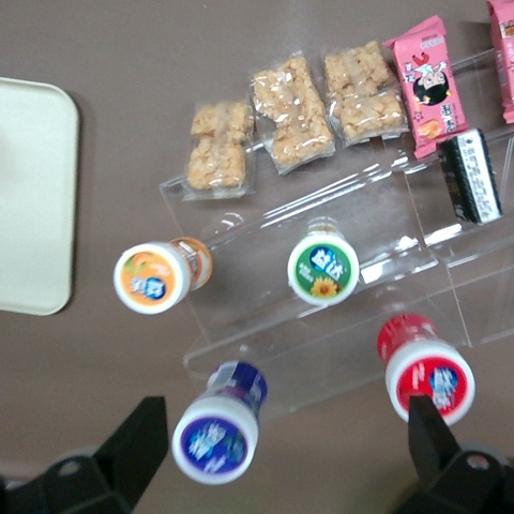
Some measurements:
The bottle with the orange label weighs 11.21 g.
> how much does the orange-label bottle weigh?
The orange-label bottle weighs 11.21 g.
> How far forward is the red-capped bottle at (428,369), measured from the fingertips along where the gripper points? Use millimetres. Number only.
103
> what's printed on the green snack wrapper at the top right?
That wrapper is pink, not green; it has a cartoon character on it.
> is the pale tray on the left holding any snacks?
No, the visible part of the pale tray is empty.
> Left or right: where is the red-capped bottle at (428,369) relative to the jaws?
right
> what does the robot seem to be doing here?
It looks like it's sorting or picking up packaged snacks and small bottles around a clear tray.
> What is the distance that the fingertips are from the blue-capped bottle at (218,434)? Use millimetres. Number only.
139
